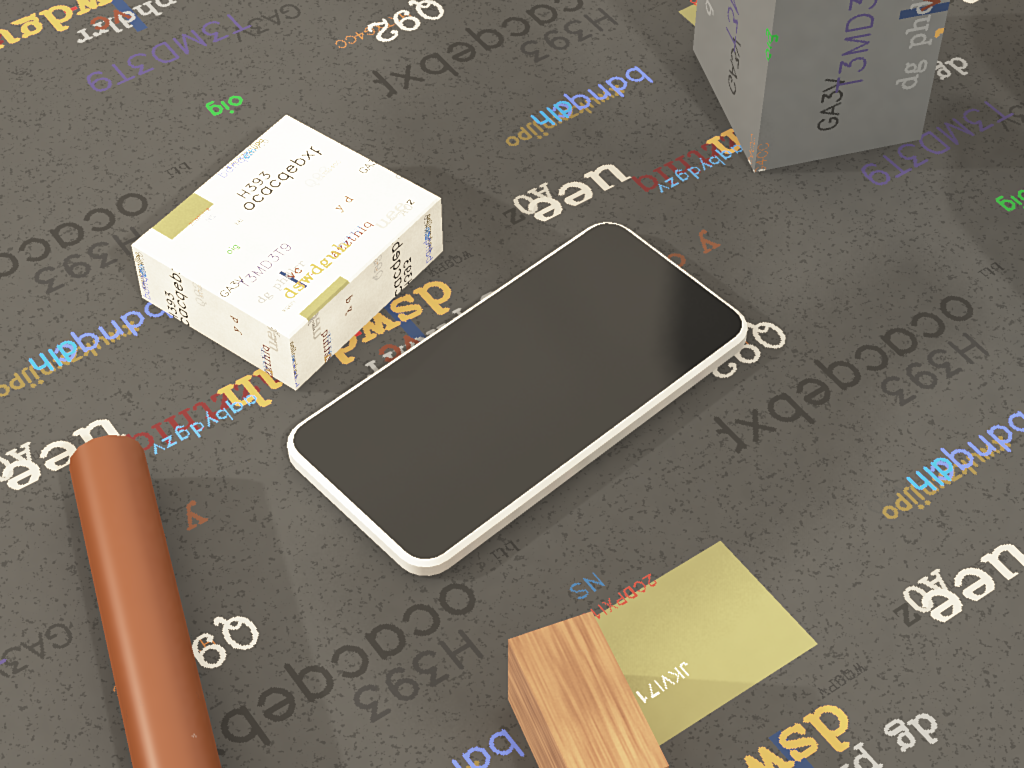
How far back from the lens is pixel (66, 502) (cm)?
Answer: about 68.5cm
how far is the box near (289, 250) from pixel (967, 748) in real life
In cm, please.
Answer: about 28.4cm
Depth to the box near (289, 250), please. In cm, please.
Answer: about 71.9cm
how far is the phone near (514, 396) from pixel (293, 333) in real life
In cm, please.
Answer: about 7.8cm
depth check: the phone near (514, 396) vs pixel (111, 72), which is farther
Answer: pixel (111, 72)
